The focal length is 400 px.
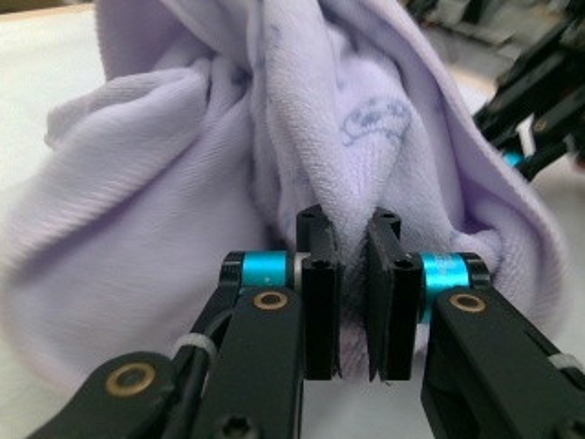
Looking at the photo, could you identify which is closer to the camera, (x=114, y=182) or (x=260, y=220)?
(x=114, y=182)

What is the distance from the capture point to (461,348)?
0.059 m

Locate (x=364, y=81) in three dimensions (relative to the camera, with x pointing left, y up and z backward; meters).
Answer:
(-0.023, 0.044, -0.126)

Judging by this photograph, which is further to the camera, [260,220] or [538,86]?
[538,86]

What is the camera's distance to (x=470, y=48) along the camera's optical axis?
2812 millimetres

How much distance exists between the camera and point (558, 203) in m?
0.260

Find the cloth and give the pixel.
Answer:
(192, 172)

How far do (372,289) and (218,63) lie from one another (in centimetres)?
11.0

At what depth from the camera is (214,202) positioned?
0.136m

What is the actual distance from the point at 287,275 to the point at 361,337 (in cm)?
2.7

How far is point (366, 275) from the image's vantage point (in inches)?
3.72

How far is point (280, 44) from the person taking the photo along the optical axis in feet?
0.343

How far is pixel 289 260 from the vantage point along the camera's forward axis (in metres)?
0.085

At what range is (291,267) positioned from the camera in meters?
0.084

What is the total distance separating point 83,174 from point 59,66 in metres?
0.231

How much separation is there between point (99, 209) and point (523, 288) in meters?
0.130

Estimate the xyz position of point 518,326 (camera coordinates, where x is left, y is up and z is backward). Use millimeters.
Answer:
(-36, -17, -62)

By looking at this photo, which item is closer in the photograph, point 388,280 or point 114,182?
point 388,280
